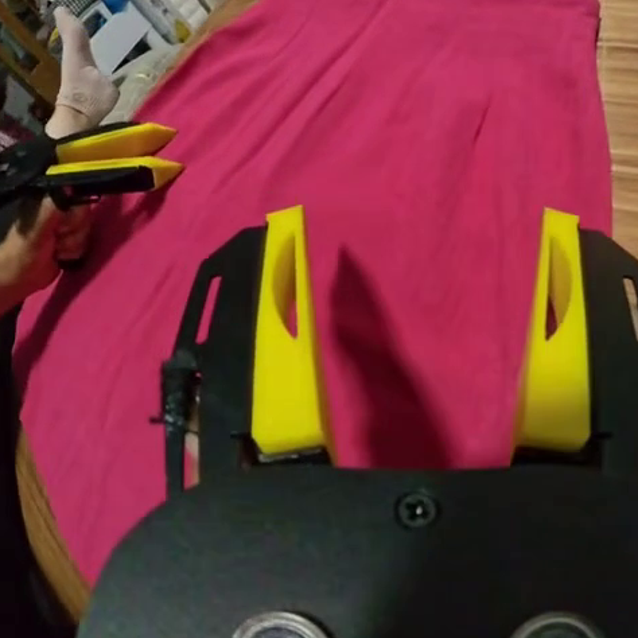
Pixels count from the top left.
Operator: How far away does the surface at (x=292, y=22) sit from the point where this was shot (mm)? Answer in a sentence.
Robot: The distance between the lens and the surface at (x=292, y=22) is 376 millimeters.
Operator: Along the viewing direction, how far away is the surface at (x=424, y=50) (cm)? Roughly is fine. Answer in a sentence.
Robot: The surface at (x=424, y=50) appears at a camera distance of 26 centimeters.
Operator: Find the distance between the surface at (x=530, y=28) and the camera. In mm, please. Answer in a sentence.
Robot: From where the picture was taken, the surface at (x=530, y=28) is about 205 millimeters away.
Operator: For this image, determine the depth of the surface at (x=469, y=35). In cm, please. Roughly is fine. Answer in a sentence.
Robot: In camera coordinates, the surface at (x=469, y=35) has a depth of 24 centimeters.
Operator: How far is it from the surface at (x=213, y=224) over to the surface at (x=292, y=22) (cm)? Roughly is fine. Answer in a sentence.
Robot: As the crow flies, the surface at (x=213, y=224) to the surface at (x=292, y=22) is 28 centimeters.
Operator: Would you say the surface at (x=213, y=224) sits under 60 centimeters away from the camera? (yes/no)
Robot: Yes.
